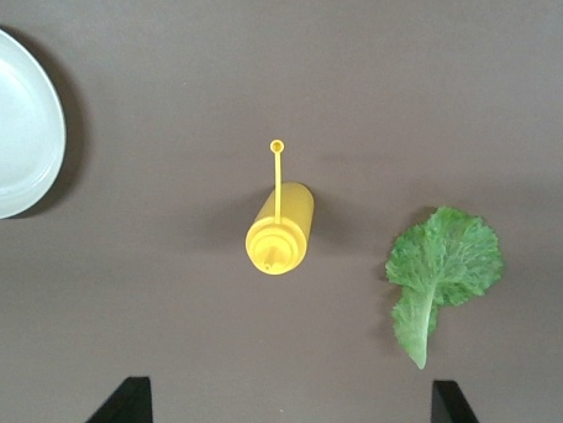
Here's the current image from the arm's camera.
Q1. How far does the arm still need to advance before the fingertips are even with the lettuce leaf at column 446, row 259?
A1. Still 33.6 centimetres.

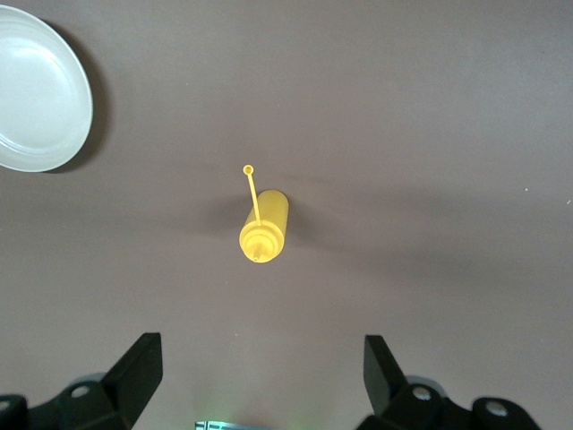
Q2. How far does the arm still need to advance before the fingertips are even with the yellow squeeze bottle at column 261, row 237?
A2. Still 19.5 centimetres.

